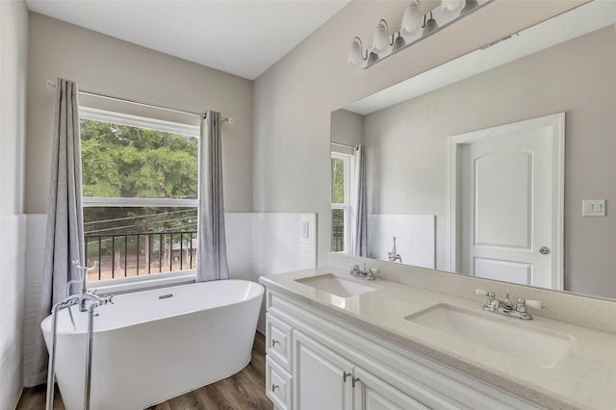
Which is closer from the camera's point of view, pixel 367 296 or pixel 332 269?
pixel 367 296

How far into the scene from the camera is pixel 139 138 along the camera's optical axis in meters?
2.68

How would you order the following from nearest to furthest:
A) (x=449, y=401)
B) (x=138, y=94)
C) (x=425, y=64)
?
(x=449, y=401) < (x=425, y=64) < (x=138, y=94)

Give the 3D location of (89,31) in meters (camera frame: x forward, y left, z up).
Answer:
(2.37, 1.80, 1.43)

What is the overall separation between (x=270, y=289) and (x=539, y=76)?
1.61m

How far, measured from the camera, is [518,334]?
101 centimetres

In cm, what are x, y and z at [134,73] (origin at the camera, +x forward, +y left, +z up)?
(256, 154, 117)

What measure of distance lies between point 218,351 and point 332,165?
162 centimetres

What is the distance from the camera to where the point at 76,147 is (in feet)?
7.23

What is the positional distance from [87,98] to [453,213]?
2856 millimetres

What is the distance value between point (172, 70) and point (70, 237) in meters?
1.71

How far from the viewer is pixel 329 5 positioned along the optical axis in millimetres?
2035

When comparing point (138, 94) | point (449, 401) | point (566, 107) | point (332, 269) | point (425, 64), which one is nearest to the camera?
point (449, 401)

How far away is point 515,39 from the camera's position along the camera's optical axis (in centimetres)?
121

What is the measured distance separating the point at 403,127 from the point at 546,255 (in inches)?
36.7

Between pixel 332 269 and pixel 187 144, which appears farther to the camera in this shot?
pixel 187 144

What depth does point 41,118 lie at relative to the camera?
2184 millimetres

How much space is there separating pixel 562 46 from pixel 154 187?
117 inches

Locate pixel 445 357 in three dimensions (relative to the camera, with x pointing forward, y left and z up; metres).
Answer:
(0.82, -0.39, -0.43)

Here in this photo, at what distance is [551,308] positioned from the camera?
1.08m

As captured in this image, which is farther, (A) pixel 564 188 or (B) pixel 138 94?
(B) pixel 138 94

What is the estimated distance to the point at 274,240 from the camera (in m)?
2.82

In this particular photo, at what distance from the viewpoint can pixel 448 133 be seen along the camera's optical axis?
1.47 m
